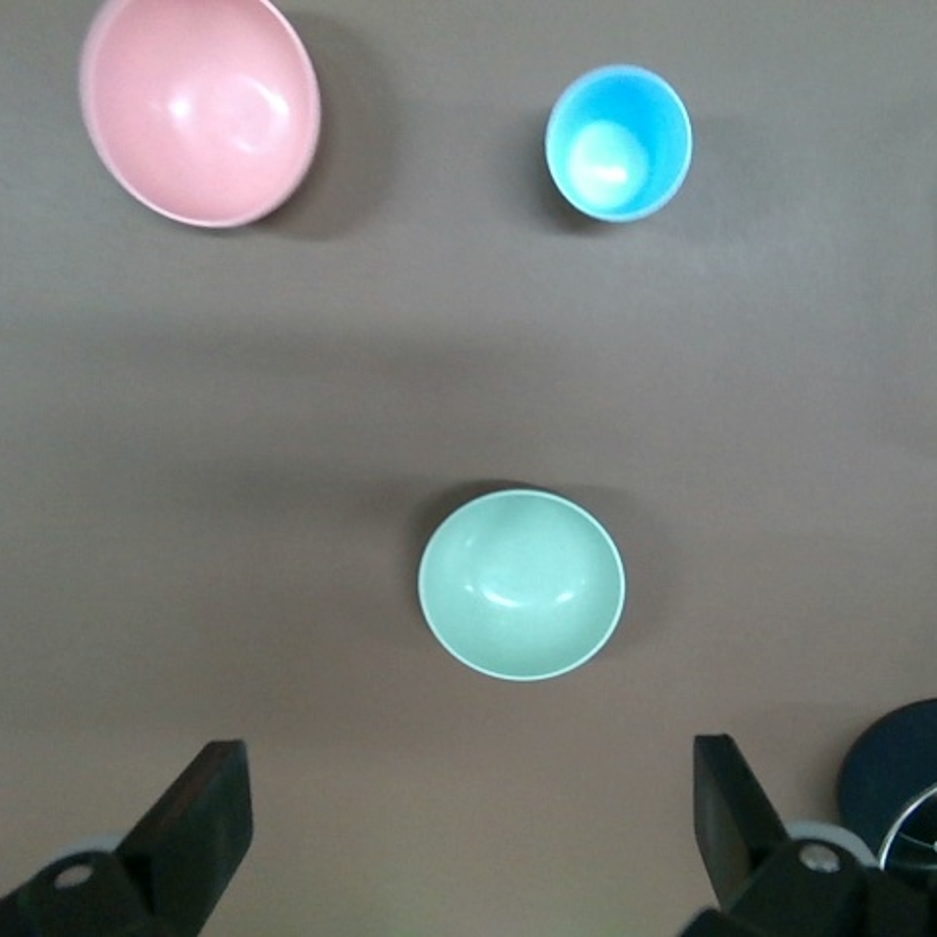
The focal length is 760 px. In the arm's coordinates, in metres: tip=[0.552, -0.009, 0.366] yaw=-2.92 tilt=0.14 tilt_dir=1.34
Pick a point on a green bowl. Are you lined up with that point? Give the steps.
Green bowl: at (522, 574)
Spot straight below the gripper: (535, 429)
Offset right in the image ≈ -0.010 m
Offset up in the image ≈ -0.105 m
Image right, in the arm's axes = (cos(yaw), sin(yaw)) = (cos(-2.92), sin(-2.92)) = (-0.976, -0.220)
Image up, in the arm's axes = (-sin(yaw), cos(yaw)) = (0.220, -0.976)
Move = offset right × image right + offset up × image up = -0.010 × (-0.976, -0.220) + (-0.105) × (0.220, -0.976) = (-0.013, 0.105) m
Goal = tip + move = (0.552, -0.009) + (-0.013, 0.105) = (0.539, 0.096) m
Distance to move = √((-0.013)² + 0.105²) = 0.106 m
Lined up (within 0.02 m)? 0.106 ≥ 0.02, so no
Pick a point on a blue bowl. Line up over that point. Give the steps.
Blue bowl: at (617, 131)
Spot straight below the gripper: (535, 429)
Offset right in the image ≈ 0.053 m
Offset up in the image ≈ 0.187 m
Image right, in the arm's axes = (cos(yaw), sin(yaw)) = (cos(-2.92), sin(-2.92)) = (-0.976, -0.220)
Image up, in the arm's axes = (-sin(yaw), cos(yaw)) = (0.220, -0.976)
Move = offset right × image right + offset up × image up = 0.053 × (-0.976, -0.220) + 0.187 × (0.220, -0.976) = (-0.011, -0.194) m
Goal = tip + move = (0.552, -0.009) + (-0.011, -0.194) = (0.541, -0.203) m
Distance to move = √((-0.011)² + (-0.194)²) = 0.194 m
Already lined up (within 0.02 m)? 0.194 ≥ 0.02, so no
